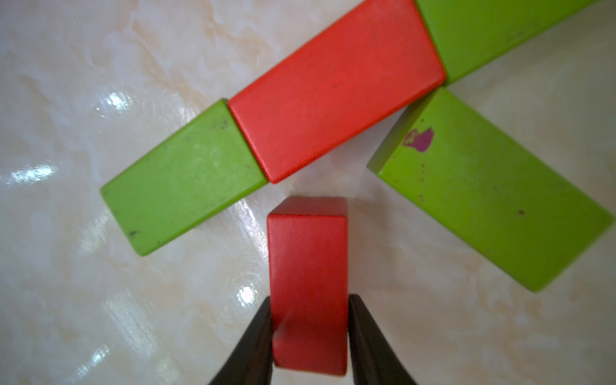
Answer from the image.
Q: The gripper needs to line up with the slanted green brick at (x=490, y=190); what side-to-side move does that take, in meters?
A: 0.053 right
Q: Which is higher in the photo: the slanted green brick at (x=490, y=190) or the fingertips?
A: the slanted green brick at (x=490, y=190)
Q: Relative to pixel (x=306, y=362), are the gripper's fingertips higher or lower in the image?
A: higher
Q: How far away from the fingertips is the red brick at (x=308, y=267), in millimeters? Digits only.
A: 31
